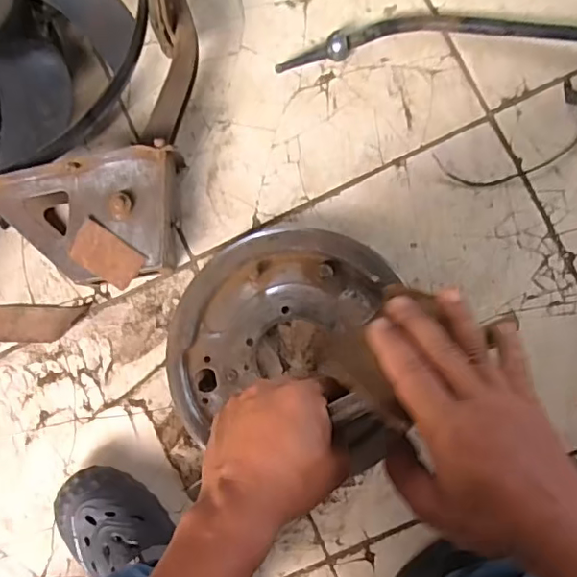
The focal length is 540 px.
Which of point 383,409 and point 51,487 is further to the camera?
point 51,487

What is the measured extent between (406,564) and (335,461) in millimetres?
353

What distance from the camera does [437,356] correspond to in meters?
0.32

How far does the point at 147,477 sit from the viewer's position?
0.64 metres

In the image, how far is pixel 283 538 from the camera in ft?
1.99

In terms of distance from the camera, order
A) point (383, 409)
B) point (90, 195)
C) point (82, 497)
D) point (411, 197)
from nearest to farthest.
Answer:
point (383, 409), point (82, 497), point (90, 195), point (411, 197)

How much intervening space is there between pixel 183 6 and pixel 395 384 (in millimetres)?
532

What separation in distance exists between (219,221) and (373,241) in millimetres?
194

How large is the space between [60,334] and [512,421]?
1.814ft

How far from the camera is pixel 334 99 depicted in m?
0.73

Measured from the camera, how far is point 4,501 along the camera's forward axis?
0.62m

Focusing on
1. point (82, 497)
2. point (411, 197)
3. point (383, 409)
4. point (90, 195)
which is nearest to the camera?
point (383, 409)

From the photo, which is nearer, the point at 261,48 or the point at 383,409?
the point at 383,409

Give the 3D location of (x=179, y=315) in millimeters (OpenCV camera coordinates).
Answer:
(-134, 37, 636)

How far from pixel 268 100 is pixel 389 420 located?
521mm

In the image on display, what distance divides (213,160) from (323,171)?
0.14 meters

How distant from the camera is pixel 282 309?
0.65 meters

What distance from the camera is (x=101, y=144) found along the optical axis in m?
0.73

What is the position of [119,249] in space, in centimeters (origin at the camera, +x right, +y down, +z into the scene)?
(-20.1, -4.1, 62.8)

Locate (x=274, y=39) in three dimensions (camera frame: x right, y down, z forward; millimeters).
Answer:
(-25, -303, 741)

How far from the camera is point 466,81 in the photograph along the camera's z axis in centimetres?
72.6

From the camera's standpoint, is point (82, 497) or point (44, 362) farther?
point (44, 362)

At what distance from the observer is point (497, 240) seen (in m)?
0.68
